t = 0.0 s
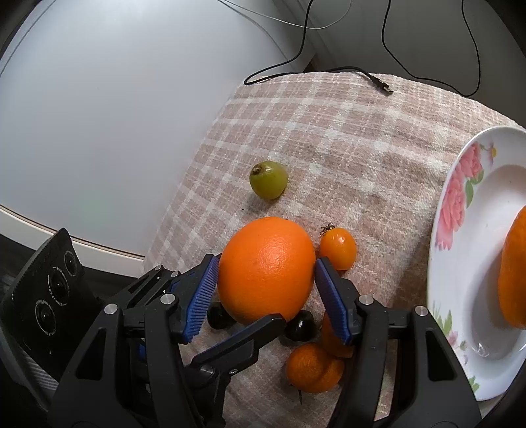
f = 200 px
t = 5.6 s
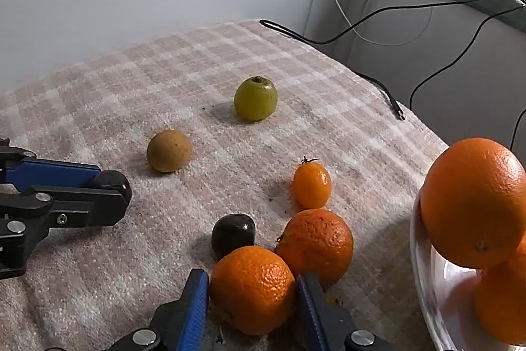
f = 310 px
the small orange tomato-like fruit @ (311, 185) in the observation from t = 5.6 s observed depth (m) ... 0.177
